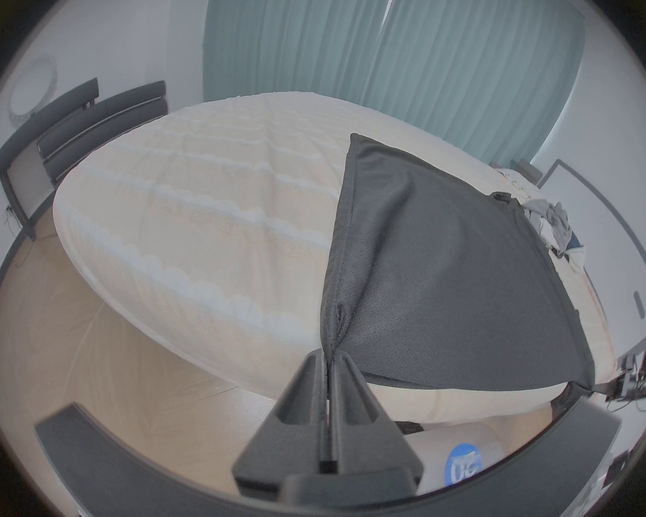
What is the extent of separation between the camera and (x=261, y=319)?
0.350ft

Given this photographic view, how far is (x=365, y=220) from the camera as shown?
0.17 metres

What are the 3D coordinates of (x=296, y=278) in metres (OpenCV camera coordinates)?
(-0.018, 0.014, 0.125)

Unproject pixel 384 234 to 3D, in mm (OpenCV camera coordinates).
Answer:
(58, -23, 167)

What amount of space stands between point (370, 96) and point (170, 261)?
1.72 meters

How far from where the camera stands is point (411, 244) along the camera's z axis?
6.73 inches

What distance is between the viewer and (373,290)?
133mm

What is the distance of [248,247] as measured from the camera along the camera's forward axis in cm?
13.1

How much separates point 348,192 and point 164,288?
19.4 cm

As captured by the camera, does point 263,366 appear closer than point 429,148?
Yes

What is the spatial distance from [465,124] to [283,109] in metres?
1.56

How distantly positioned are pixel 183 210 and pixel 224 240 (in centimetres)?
5.9

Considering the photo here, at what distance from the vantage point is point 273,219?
15.4cm

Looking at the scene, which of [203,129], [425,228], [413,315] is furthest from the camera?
[203,129]

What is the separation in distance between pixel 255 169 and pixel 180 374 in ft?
1.78

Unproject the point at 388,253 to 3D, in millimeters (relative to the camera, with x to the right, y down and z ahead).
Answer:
(58, -4, 157)

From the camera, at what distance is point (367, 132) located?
1.381ft

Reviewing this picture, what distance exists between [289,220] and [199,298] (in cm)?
9.6

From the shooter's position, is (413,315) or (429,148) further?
(429,148)

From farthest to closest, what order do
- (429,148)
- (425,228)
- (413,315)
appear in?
(429,148) → (425,228) → (413,315)

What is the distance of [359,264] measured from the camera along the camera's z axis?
13.7cm

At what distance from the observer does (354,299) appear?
0.396 feet

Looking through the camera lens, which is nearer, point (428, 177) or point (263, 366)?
point (263, 366)
